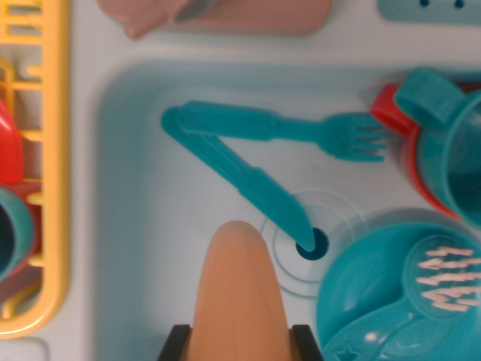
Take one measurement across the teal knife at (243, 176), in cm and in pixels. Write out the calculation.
Actual size ≈ 10.4 cm
Edges: (166, 110), (314, 236)
Apparent size = √((314 − 166)² + (236 − 110)²) = 194 px
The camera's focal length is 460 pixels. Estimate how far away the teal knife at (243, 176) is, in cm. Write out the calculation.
Depth = focal length × actual size ÷ apparent size = 460 × 10.4 ÷ 194 = 24.7 cm
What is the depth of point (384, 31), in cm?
17.7
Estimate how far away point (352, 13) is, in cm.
17.7
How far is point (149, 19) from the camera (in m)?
0.134
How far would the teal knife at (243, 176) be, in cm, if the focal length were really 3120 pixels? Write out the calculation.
Depth = focal length × actual size ÷ apparent size = 3120 × 10.4 ÷ 194 = 167.3 cm
